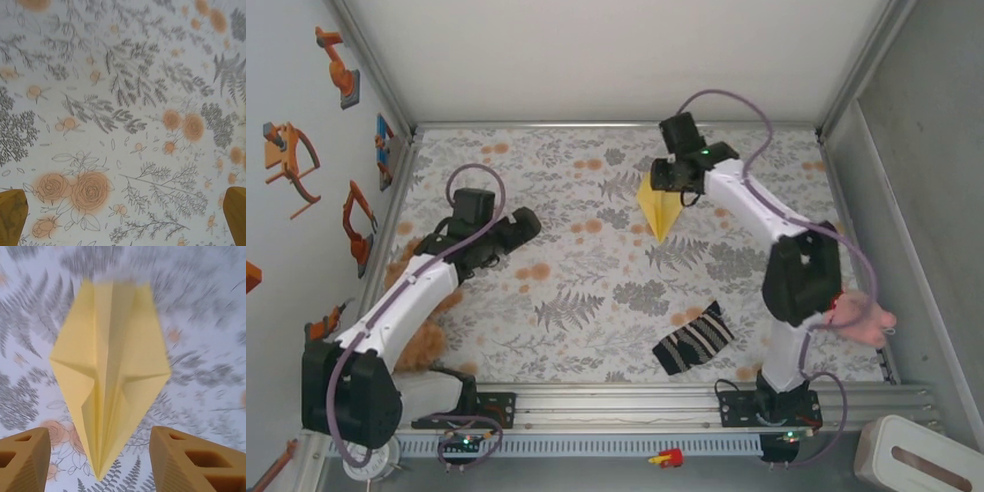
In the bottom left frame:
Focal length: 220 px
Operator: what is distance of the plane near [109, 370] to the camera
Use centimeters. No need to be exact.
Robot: 21 cm.
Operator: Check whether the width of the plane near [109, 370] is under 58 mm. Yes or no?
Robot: No.
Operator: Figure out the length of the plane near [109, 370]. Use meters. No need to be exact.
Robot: 0.17 m.
